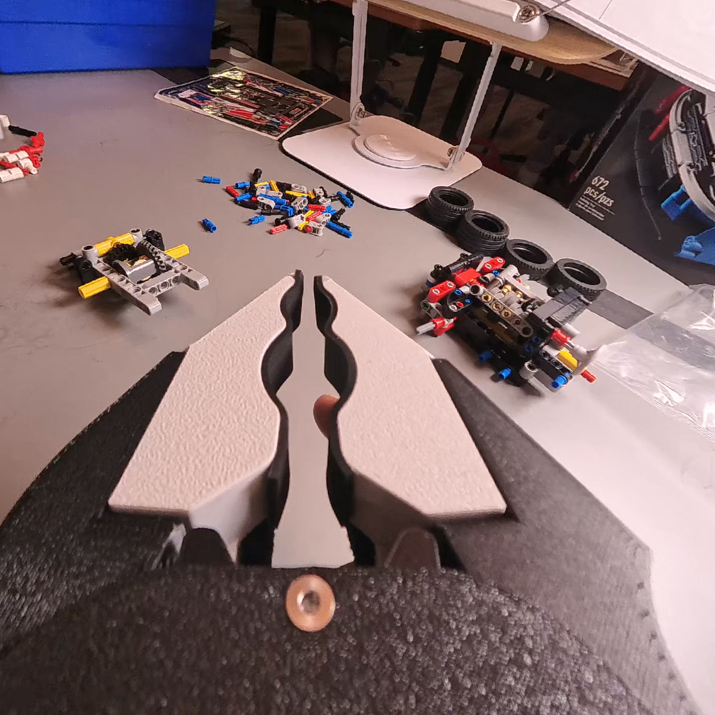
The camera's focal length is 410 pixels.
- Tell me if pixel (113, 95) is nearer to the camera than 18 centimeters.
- No
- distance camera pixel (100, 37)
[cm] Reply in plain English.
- It's roughly 41.8 centimeters from the lens.
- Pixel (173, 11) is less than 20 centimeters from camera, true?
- No
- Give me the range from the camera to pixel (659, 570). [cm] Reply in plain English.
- I'd estimate 22.5 centimeters.
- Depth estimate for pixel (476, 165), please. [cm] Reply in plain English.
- It's about 50.4 centimeters away.
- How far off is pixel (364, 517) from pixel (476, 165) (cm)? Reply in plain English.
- About 52.4 centimeters, straight-line.
